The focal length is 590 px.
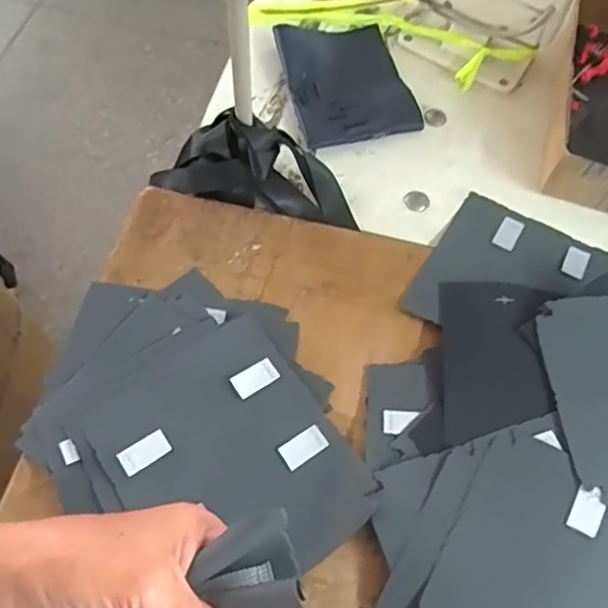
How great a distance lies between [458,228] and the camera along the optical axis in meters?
0.588

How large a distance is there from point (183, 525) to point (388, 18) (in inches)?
25.72

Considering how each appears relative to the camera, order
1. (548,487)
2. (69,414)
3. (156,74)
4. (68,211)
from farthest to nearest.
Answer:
(156,74)
(68,211)
(69,414)
(548,487)

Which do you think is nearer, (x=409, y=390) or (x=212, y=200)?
(x=409, y=390)

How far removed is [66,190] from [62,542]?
5.176ft

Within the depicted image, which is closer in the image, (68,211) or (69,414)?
(69,414)

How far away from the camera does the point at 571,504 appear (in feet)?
1.404

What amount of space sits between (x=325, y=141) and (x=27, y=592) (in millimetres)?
502

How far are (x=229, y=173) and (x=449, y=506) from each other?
0.356 metres

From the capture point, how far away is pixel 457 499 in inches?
17.22

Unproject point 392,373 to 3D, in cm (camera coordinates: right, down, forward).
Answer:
(7.6, 6.0, 50.6)

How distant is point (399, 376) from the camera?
504 mm

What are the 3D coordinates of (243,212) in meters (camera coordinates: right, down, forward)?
(-0.060, -0.090, 0.583)

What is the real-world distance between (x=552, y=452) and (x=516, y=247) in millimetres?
212

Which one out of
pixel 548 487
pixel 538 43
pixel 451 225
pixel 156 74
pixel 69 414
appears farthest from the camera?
pixel 156 74

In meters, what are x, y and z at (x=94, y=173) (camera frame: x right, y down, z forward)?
(-0.583, -0.364, 1.656)

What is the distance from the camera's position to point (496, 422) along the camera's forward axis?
46.6 centimetres

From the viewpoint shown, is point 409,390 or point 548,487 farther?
point 409,390

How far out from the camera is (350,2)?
724 millimetres

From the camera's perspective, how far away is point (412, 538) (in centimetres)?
42.9

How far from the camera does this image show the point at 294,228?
1.901 ft

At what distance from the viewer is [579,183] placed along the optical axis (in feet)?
1.900

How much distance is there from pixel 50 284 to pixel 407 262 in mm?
1167
